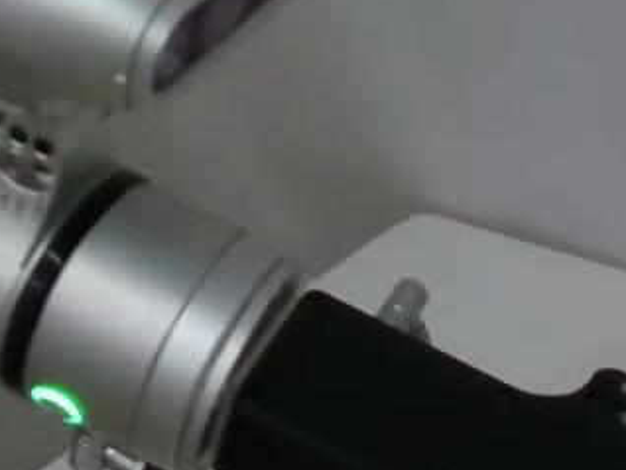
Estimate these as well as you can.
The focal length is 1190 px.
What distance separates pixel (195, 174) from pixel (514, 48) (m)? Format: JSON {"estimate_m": 0.558}
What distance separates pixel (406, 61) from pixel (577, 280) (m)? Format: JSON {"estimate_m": 0.171}
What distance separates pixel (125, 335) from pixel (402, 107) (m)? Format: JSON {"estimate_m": 0.491}
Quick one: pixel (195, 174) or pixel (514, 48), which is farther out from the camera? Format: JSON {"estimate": "pixel (195, 174)"}
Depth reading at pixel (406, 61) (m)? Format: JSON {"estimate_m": 0.739}
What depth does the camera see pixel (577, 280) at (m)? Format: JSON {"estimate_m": 0.698}
